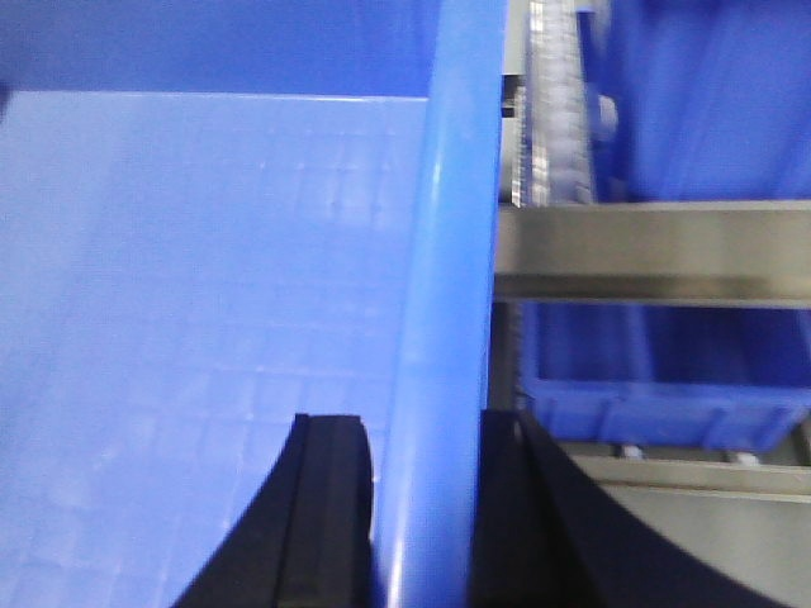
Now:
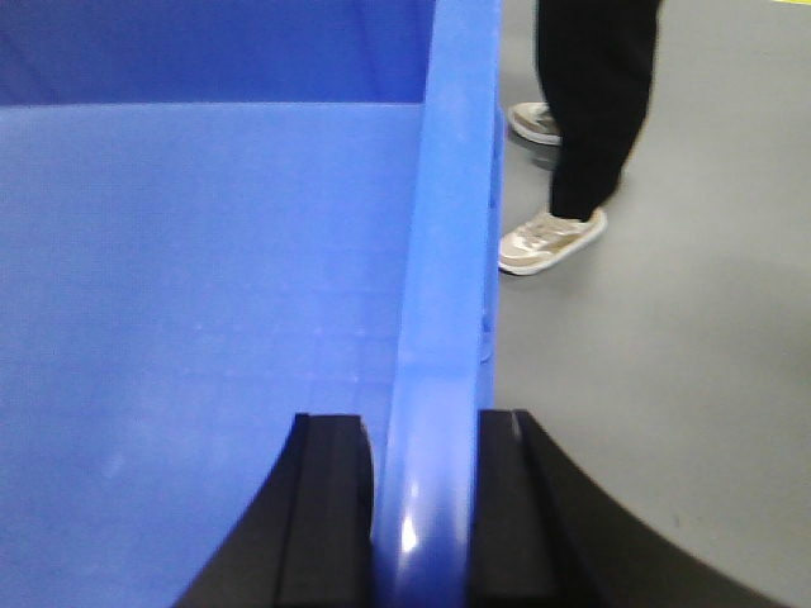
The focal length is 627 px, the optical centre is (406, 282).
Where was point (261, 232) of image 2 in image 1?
[260, 227]
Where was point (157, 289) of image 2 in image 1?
[156, 285]
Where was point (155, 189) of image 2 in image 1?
[154, 183]
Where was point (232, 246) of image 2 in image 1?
[231, 242]
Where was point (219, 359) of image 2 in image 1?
[218, 355]
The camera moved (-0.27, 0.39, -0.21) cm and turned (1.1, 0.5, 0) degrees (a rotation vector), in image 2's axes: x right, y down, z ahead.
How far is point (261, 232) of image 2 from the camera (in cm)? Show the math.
Same point in image 1: (260, 227)
Lens distortion: small
Without the rotation = (260, 227) rotated by (-1.1, -0.5, 0) degrees = (254, 239)
Shift in x = 254 - 261 = -7 px, too small to triangulate
Depth: about 30.4 cm
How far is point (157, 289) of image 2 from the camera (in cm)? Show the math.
Same point in image 1: (156, 285)
Lens distortion: small
Without the rotation = (156, 285) rotated by (-1.1, -0.5, 0) degrees = (150, 297)
Shift in y = 297 - 289 = 8 px, too small to triangulate
Depth: about 30.4 cm
